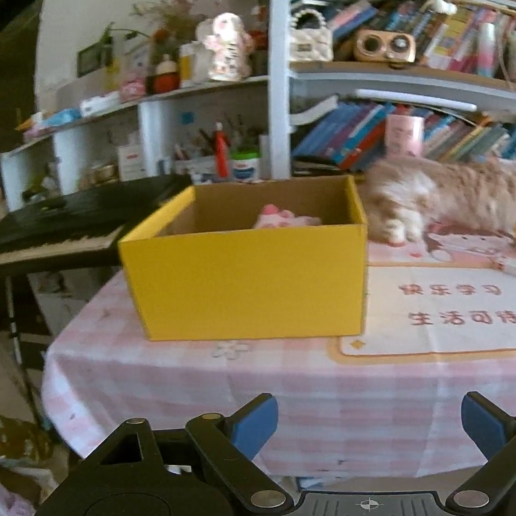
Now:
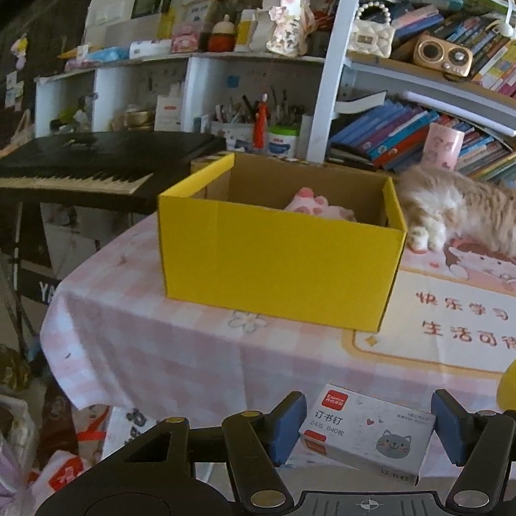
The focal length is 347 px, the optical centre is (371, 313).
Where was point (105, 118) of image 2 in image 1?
[73, 180]
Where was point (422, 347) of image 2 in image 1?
[412, 340]
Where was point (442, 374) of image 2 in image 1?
[436, 363]
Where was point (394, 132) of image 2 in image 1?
[353, 133]
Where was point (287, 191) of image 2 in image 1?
[251, 211]
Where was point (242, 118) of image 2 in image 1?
[203, 151]
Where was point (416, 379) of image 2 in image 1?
[411, 374]
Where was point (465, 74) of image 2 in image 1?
[410, 59]
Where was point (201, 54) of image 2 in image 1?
[150, 98]
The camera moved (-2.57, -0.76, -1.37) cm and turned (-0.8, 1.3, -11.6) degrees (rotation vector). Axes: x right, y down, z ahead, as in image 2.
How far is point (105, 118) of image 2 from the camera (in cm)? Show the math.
Match in image 1: (73, 180)
Lens distortion: too large to triangulate
Estimated depth ≈ 75.4 cm
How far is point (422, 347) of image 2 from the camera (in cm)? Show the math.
Match in image 1: (412, 340)
Lens distortion: small
Without the rotation = (412, 340) rotated by (0.8, -1.3, 11.6) degrees = (398, 342)
Shift in x = 398 - 422 = -24 px
Pixels from centre = 398 - 371 = 27 px
Depth = (focal length * move right - pixels from centre * move ahead) / shift = (347 * (-2.57) - 27 * (-1.37)) / (-24) = (-891.79 - (-36.99)) / (-24) = -854.8 / (-24) = 35.6 cm
